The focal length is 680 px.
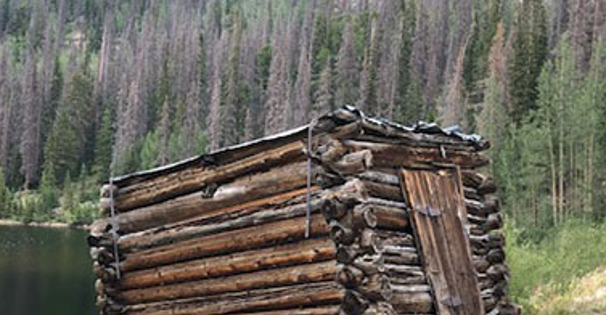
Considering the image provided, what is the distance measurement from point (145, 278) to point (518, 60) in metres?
53.5

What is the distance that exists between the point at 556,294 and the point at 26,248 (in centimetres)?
4310

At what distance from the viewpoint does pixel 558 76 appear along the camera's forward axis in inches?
1518

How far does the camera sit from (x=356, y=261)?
8.44 meters

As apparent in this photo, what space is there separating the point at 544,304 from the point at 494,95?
115 feet

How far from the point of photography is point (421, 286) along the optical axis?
9492 mm

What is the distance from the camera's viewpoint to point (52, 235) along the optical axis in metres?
62.5

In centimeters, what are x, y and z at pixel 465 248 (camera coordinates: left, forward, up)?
(-257, 1075, -144)

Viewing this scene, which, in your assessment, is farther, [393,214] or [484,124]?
[484,124]

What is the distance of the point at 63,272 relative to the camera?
125 ft

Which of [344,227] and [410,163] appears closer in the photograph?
[344,227]

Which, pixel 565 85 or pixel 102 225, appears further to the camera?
pixel 565 85

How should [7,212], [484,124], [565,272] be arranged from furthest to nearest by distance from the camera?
[7,212]
[484,124]
[565,272]

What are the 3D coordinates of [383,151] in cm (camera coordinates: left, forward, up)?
(-112, 949, 7)

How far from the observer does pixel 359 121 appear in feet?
29.1

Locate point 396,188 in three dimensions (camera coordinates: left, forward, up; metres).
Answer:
(-1.33, 9.69, -0.45)

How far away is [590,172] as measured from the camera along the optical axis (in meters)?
36.6

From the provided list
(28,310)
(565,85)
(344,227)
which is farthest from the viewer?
(565,85)

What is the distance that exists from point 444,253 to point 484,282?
2.10 metres

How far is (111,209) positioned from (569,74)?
3305 cm

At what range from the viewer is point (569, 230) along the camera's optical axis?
101ft

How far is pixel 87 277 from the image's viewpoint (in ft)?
120

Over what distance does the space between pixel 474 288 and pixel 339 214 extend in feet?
10.8
